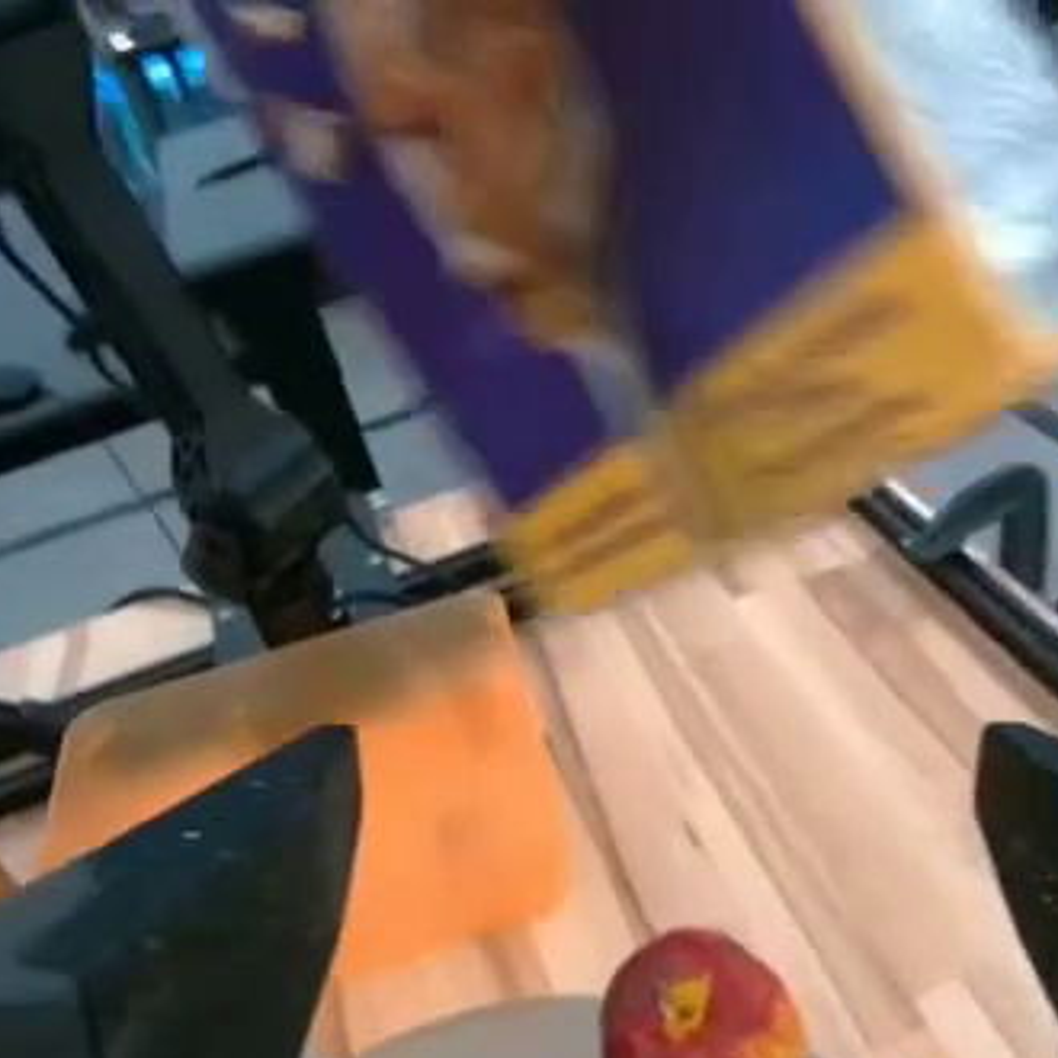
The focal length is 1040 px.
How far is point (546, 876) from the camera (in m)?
0.496
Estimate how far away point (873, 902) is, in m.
0.474
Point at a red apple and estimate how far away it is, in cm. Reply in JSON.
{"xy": [706, 1046], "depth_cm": 35.6}
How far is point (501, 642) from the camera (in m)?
0.591
